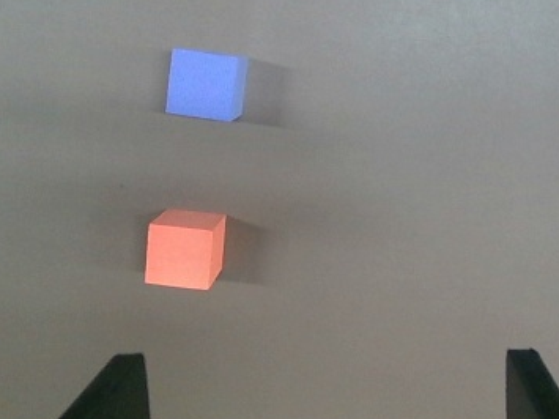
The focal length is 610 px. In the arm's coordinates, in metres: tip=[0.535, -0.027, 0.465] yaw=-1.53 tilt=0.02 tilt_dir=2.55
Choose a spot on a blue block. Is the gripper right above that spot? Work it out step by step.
Blue block: at (203, 81)
Going straight down, the gripper lands at: (358, 137)
Gap right in the picture ≈ -0.140 m
Gap up in the picture ≈ 0.062 m
Picture right, in the arm's axes = (cos(yaw), sin(yaw)) = (cos(-1.53), sin(-1.53)) = (0.041, -0.999)
Picture up, in the arm's axes = (-sin(yaw), cos(yaw)) = (0.999, 0.041)
Move = gap right × picture right + gap up × picture up = -0.140 × (0.041, -0.999) + 0.062 × (0.999, 0.041) = (0.056, 0.142) m
Goal = tip + move = (0.535, -0.027) + (0.056, 0.142) = (0.591, 0.115) m
Distance to move = √(0.056² + 0.142²) = 0.153 m
Lined up (within 0.02 m)? 0.153 ≥ 0.02, so no
